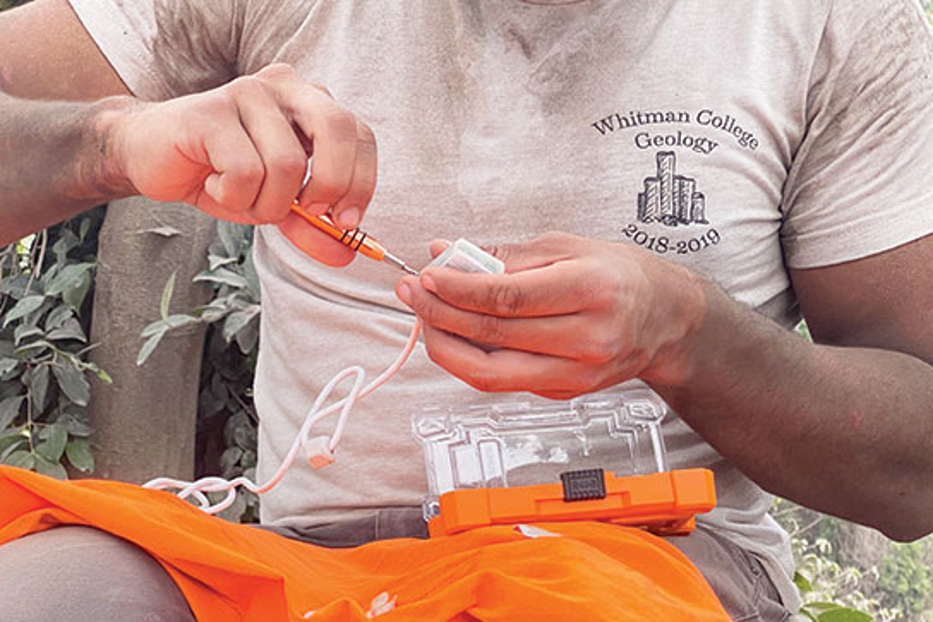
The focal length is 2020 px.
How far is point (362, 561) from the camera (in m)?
1.28
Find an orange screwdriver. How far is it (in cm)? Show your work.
Position in the image: (352, 239)
Edge pixels: (290, 206), (417, 273)
Span in the image = √((417 − 290)² + (273 − 206)²) = 144 px
Real span ≈ 8.9 cm
Distance = focal length × real span / span in the image = 2020 × 8.9 / 144 = 124.8 cm
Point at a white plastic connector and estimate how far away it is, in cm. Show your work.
Position in the image: (469, 259)
Edge pixels: (439, 254), (503, 264)
Span in the image = √((503 − 439)² + (264 − 254)²) = 65 px
Real span ≈ 3.7 cm
Distance = focal length × real span / span in the image = 2020 × 3.7 / 65 = 115.0 cm
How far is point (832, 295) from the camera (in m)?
1.45
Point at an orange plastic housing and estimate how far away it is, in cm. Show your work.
Position in the image: (614, 508)
Edge pixels: (429, 521), (714, 494)
Span in the image = √((714 − 429)² + (521 − 494)²) = 286 px
Real span ≈ 17.8 cm
Distance = focal length × real span / span in the image = 2020 × 17.8 / 286 = 125.7 cm
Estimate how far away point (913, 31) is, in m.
1.46
